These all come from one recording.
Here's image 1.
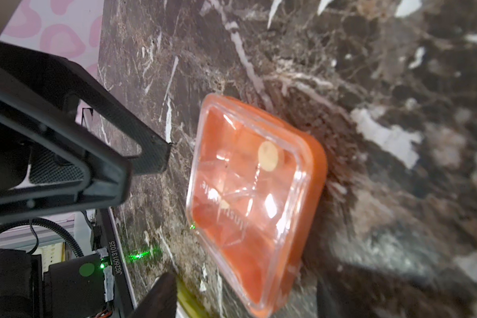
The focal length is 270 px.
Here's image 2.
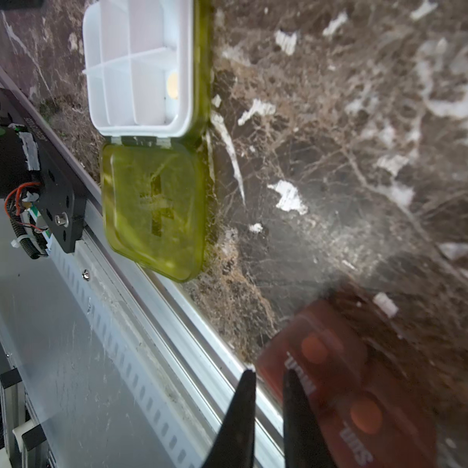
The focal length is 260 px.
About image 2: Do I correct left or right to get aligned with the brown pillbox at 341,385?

Hmm, right.

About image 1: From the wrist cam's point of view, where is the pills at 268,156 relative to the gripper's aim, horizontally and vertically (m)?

I'd say 0.009 meters right and 0.034 meters up.

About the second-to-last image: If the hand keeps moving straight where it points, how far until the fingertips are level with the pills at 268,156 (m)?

Looks like 0.027 meters.

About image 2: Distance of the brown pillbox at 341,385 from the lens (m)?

Estimated at 0.088 meters.

